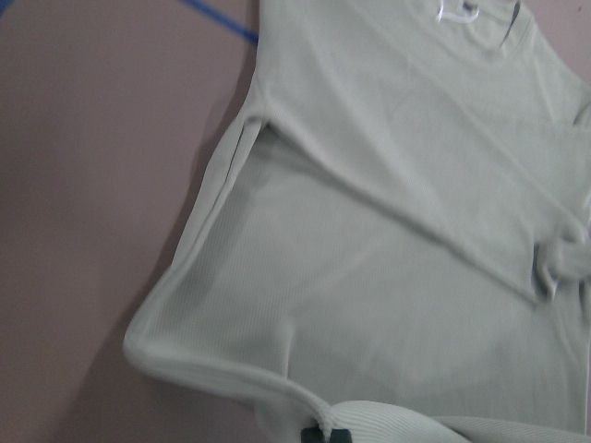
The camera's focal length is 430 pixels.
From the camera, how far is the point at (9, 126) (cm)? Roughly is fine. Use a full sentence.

The camera sees the point at (9, 126) at a depth of 29 cm.

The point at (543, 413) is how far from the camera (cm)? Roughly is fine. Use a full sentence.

In this image, the depth of the point at (543, 413) is roughly 47 cm.

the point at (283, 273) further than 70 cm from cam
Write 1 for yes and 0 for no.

0

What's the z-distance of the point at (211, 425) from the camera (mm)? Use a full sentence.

The depth of the point at (211, 425) is 322 mm.

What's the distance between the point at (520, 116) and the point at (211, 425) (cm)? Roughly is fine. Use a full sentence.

The 3D distance between the point at (520, 116) and the point at (211, 425) comes to 48 cm.

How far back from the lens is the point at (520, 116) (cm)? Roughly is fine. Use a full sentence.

In this image, the depth of the point at (520, 116) is roughly 52 cm.

